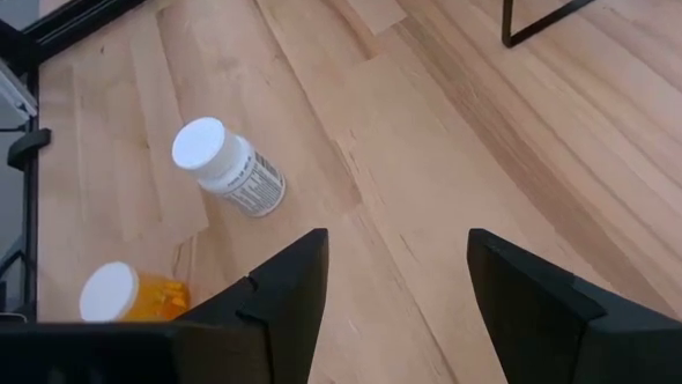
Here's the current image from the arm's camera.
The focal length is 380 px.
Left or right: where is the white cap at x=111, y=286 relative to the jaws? Left
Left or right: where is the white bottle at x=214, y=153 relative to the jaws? Left
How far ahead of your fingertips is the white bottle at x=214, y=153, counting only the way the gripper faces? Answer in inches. 6.2 inches
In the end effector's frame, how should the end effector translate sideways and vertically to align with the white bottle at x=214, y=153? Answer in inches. 4.6 inches left / 0.8 inches down
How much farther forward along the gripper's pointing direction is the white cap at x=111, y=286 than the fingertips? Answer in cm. 13.1 centimeters
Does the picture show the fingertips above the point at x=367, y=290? Yes
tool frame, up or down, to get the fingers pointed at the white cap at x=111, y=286 Down
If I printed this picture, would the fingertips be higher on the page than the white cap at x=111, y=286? Yes
